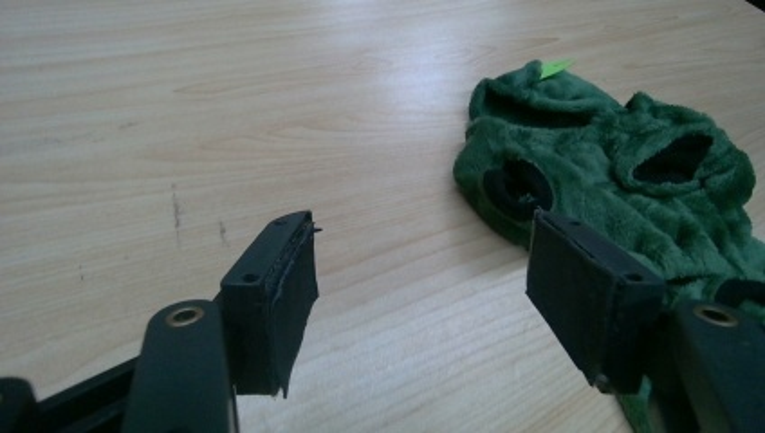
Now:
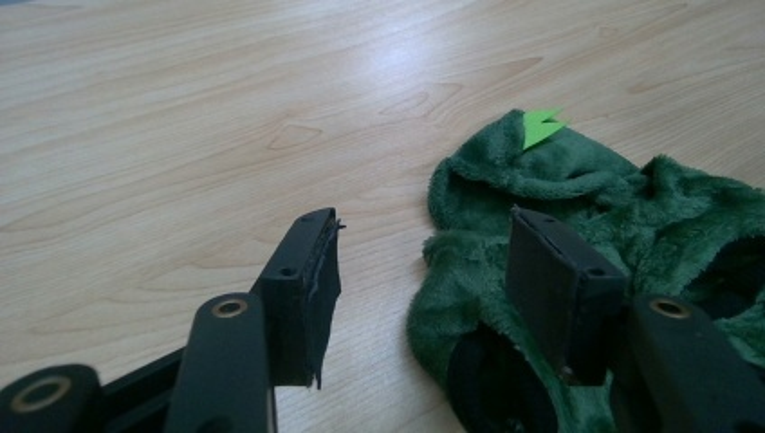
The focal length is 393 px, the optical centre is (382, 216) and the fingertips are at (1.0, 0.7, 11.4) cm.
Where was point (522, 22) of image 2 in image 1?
[545, 14]
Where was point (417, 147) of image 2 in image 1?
[460, 80]
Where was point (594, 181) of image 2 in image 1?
[589, 103]
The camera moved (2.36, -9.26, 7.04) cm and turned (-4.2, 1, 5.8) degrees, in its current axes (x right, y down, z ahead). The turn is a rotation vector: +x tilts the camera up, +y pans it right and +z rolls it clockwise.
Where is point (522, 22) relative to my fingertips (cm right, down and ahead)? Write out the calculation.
Same point in image 1: (545, 14)
Lens distortion: small
Corrected for the turn = (545, 14) rotated by (4.2, -1, -5.8) degrees = (520, -38)
Parallax in y = -38 - 22 = -60 px
Pixels from centre = -38 - 216 = -254 px
Depth = (focal length * move down - pixels from centre * move ahead) / parallax = (393 * (-9.26) - (-254) * 7.04) / (-60) = (-3639.18 - (-1788.16)) / (-60) = -1851.02 / (-60) = 30.9 cm
Right of the camera ≈ 11.0 cm
Down from the camera ≈ -15.4 cm
Offset = (right, down, depth) - fingertips = (11.0, -15.4, 30.9) - (1.0, 0.7, 11.4) = (10.0, -16.1, 19.5) cm
Would closing now pinch that exact spot? no
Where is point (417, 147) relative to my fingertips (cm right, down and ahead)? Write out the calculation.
Same point in image 1: (460, 80)
Lens distortion: small
Corrected for the turn = (460, 80) rotated by (4.2, -1, -5.8) degrees = (439, 40)
Parallax in y = 40 - 147 = -107 px
Pixels from centre = 40 - 216 = -176 px
Depth = (focal length * move down - pixels from centre * move ahead) / parallax = (393 * (-9.26) - (-176) * 7.04) / (-107) = (-3639.18 - (-1239.04)) / (-107) = -2400.14 / (-107) = 22.4 cm
Right of the camera = (x - centre x) * depth / focal length = (417 - 382) * 22.4 / 393 = 2.0 cm
Down from the camera = (y - centre y) * depth / focal length = (147 - 216) * 22.4 / 393 = -3.9 cm
Offset = (right, down, depth) - fingertips = (2.0, -3.9, 22.4) - (1.0, 0.7, 11.4) = (1.0, -4.6, 11.0) cm
Would closing now pinch that exact spot? no
